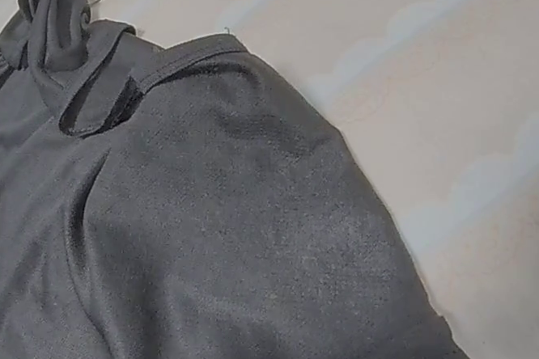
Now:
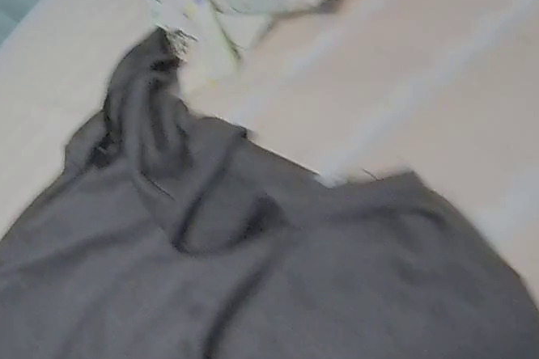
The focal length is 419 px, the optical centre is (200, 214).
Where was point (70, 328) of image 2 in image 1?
out of view
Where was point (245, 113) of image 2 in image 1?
[133, 14]
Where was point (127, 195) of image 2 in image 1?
[30, 91]
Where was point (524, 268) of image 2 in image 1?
[343, 123]
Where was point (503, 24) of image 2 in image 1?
out of view
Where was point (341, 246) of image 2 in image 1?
[177, 105]
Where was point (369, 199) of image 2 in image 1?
[194, 60]
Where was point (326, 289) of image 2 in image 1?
[165, 142]
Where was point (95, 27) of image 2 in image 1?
out of view
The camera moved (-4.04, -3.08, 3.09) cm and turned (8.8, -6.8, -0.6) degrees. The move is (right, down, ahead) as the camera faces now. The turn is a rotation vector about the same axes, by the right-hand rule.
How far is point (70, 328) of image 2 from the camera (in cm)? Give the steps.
Match in image 1: out of view, so can't triangulate
Depth by eye ≈ 26.3 cm
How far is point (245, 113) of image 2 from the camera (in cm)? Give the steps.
Match in image 1: (133, 14)
Lens distortion: too large to triangulate
Depth by eye ≈ 26.5 cm
